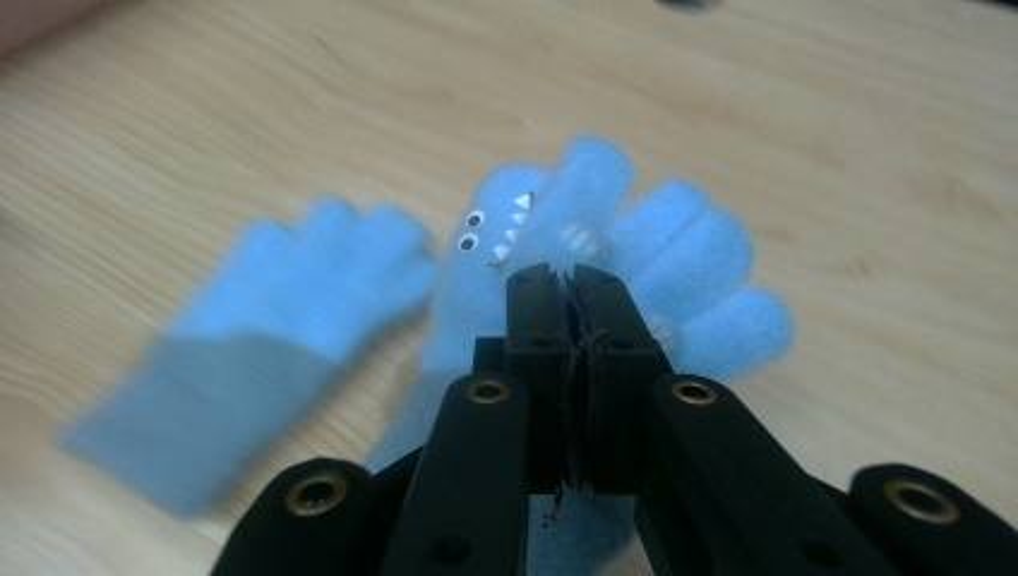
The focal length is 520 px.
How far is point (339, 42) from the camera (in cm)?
29.4
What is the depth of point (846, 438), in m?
0.178
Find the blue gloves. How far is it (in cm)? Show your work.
Position in the image: (361, 289)
Edges: (117, 474), (394, 209)
Apparent span = sqrt((394 - 117)^2 + (474 - 209)^2) = 383 px
Actual span: about 12.8 cm
Depth = focal length * actual span / apparent span = 520 * 12.8 / 383 = 17.4 cm
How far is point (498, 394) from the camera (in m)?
0.073
